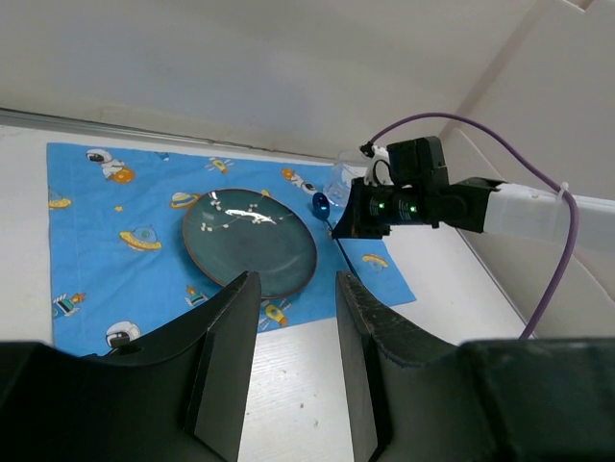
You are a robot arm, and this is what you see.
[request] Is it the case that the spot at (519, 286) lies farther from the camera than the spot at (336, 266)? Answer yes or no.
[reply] yes
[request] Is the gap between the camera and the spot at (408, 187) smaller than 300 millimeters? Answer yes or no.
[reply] no
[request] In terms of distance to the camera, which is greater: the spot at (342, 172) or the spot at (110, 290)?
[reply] the spot at (342, 172)
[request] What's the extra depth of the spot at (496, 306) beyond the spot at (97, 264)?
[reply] 321 millimeters
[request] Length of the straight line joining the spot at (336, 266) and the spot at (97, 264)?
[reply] 363 millimeters
